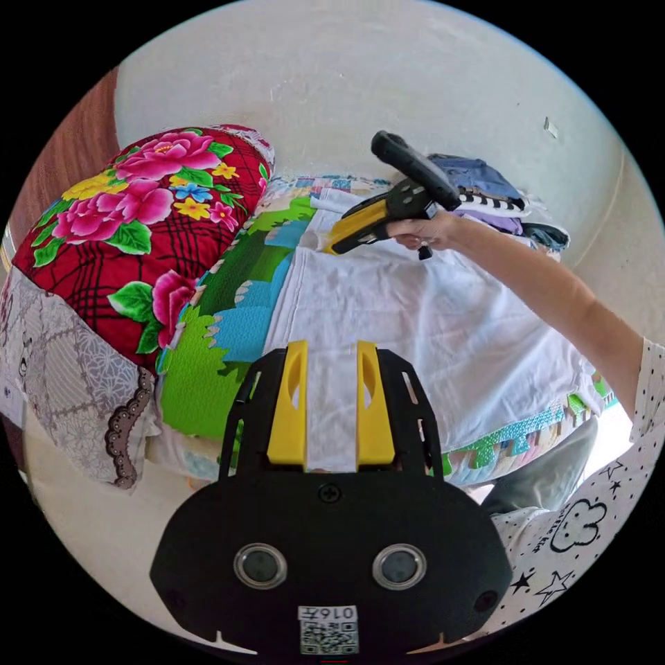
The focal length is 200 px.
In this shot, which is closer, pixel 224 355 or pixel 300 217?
pixel 224 355

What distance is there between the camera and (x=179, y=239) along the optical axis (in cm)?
20.5

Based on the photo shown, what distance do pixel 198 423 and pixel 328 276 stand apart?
0.889 ft

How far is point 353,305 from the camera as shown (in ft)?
0.894

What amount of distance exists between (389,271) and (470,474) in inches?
13.34

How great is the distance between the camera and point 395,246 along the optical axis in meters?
0.351

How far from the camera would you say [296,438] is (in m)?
0.066

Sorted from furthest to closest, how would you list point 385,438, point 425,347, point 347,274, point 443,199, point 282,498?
1. point 347,274
2. point 425,347
3. point 443,199
4. point 385,438
5. point 282,498

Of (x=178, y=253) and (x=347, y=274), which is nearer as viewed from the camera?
(x=178, y=253)

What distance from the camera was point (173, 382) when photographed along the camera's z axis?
0.190 m

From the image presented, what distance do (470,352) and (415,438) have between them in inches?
9.42

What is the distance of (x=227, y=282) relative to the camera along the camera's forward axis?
27.5 cm

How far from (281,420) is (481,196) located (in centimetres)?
77.9

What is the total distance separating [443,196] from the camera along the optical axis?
0.546ft

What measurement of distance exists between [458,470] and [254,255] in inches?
17.95

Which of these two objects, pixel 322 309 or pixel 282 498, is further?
pixel 322 309

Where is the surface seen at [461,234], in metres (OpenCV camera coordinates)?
(0.164, -0.136, 0.200)

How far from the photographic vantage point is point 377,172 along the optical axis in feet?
2.009

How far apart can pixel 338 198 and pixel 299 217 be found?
0.372ft

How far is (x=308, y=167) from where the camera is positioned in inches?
23.66

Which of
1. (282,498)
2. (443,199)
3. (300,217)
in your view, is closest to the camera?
(282,498)

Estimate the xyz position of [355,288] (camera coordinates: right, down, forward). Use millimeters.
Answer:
(31, -77, 289)

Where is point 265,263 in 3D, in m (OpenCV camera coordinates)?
(-0.118, -0.129, 0.307)
